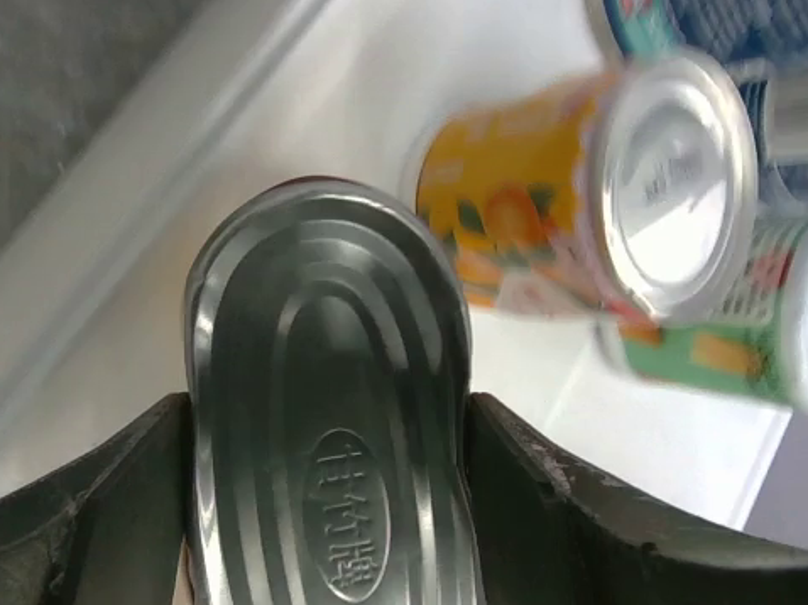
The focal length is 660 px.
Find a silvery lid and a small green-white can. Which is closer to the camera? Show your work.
Silvery lid: pixel (671, 168), depth ≈ 16.2 cm
Small green-white can: pixel (785, 342), depth ≈ 19.9 cm
Compare the depths: 16.2 < 19.9
Answer: silvery lid
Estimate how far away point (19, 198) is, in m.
0.418
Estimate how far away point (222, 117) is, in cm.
16.7
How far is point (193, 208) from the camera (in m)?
0.165
